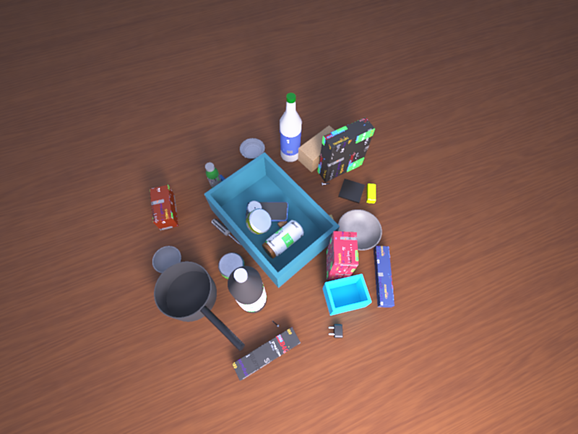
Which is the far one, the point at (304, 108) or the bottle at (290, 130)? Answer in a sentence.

The point at (304, 108) is deeper.

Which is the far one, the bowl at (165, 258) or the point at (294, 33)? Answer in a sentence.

The point at (294, 33) is deeper.

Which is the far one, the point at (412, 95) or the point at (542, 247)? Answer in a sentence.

The point at (412, 95) is deeper.

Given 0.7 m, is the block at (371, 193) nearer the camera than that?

No

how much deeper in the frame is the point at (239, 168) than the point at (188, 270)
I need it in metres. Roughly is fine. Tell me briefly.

0.19 m, approximately.

